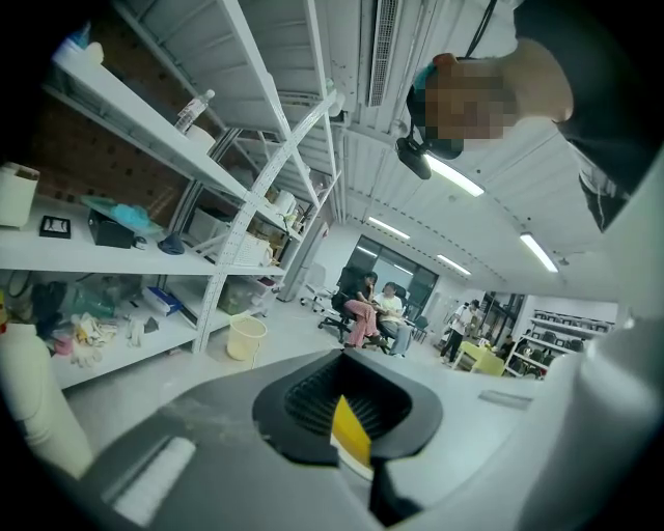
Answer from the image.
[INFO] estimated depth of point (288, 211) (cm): 133.6
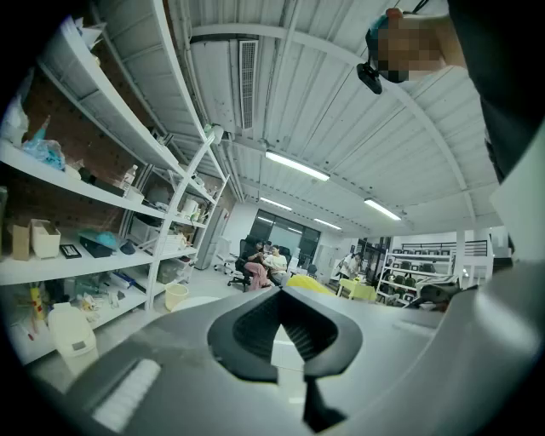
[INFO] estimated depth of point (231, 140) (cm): 200.0
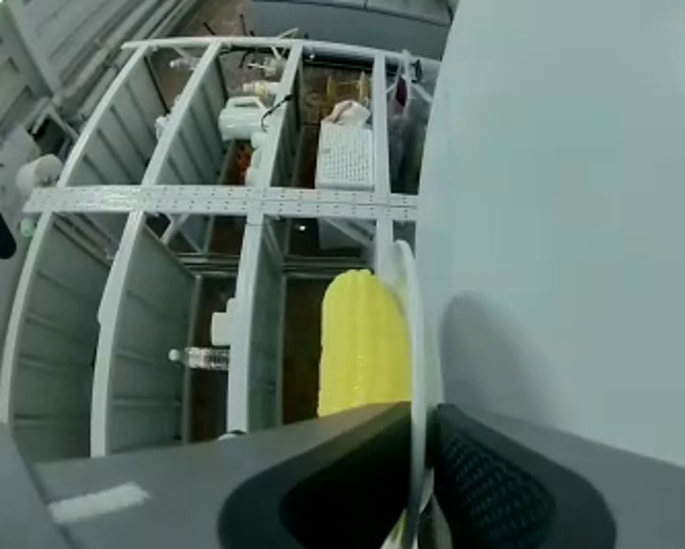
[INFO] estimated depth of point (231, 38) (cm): 134.4
